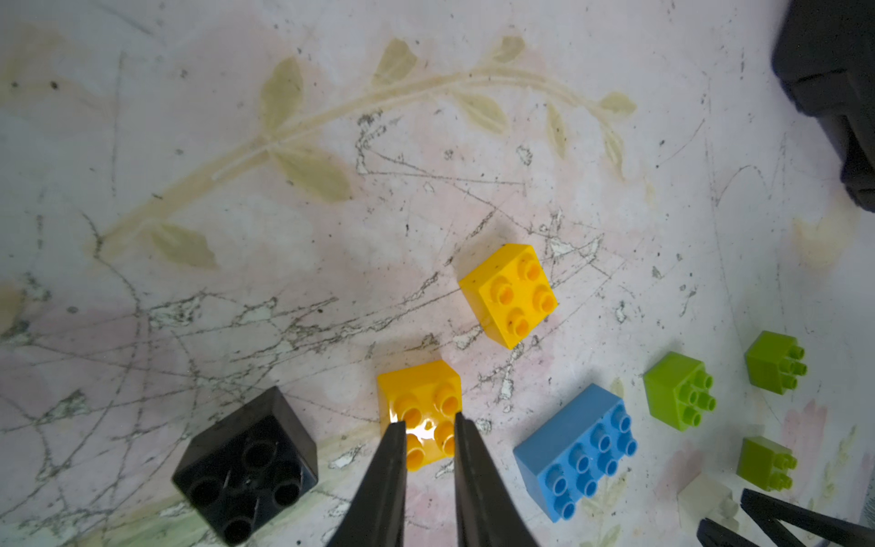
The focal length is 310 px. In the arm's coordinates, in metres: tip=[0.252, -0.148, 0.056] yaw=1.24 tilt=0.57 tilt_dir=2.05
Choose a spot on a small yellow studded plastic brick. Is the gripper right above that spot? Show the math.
Small yellow studded plastic brick: pixel (420, 383)
Spot straight below the gripper: (408, 406)
Error right in the picture ≈ 0.007 m
Error up in the picture ≈ 0.005 m
Picture right, in the arm's axes = (cos(yaw), sin(yaw)) = (cos(1.24), sin(1.24)) = (0.325, 0.946)
Picture up, in the arm's axes = (-sin(yaw), cos(yaw)) = (-0.946, 0.325)
Move = error right × picture right + error up × picture up = 0.007 × (0.325, 0.946) + 0.005 × (-0.946, 0.325) = (-0.002, 0.008) m
New position = tip + move = (0.252, -0.148) + (-0.002, 0.008) = (0.250, -0.140) m
Distance to move = √((-0.002)² + 0.008²) = 0.008 m
Lined up (within 0.02 m)? 0.008 < 0.02, so yes
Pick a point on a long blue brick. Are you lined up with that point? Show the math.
Long blue brick: pixel (574, 450)
Spot straight below the gripper: (408, 406)
Error right in the picture ≈ 0.089 m
Error up in the picture ≈ -0.041 m
Picture right, in the arm's axes = (cos(yaw), sin(yaw)) = (cos(1.24), sin(1.24)) = (0.325, 0.946)
Picture up, in the arm's axes = (-sin(yaw), cos(yaw)) = (-0.946, 0.325)
Move = error right × picture right + error up × picture up = 0.089 × (0.325, 0.946) + (-0.041) × (-0.946, 0.325) = (0.068, 0.071) m
New position = tip + move = (0.252, -0.148) + (0.068, 0.071) = (0.320, -0.077) m
Distance to move = √(0.068² + 0.071²) = 0.098 m
Lined up (within 0.02 m)? 0.098 ≥ 0.02, so no
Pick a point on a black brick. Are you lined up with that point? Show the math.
Black brick: pixel (247, 460)
Spot straight below the gripper: (408, 406)
Error right in the picture ≈ -0.053 m
Error up in the picture ≈ -0.005 m
Picture right, in the arm's axes = (cos(yaw), sin(yaw)) = (cos(1.24), sin(1.24)) = (0.325, 0.946)
Picture up, in the arm's axes = (-sin(yaw), cos(yaw)) = (-0.946, 0.325)
Move = error right × picture right + error up × picture up = -0.053 × (0.325, 0.946) + (-0.005) × (-0.946, 0.325) = (-0.012, -0.052) m
New position = tip + move = (0.252, -0.148) + (-0.012, -0.052) = (0.240, -0.200) m
Distance to move = √((-0.012)² + (-0.052)²) = 0.053 m
Lined up (within 0.02 m)? 0.053 ≥ 0.02, so no
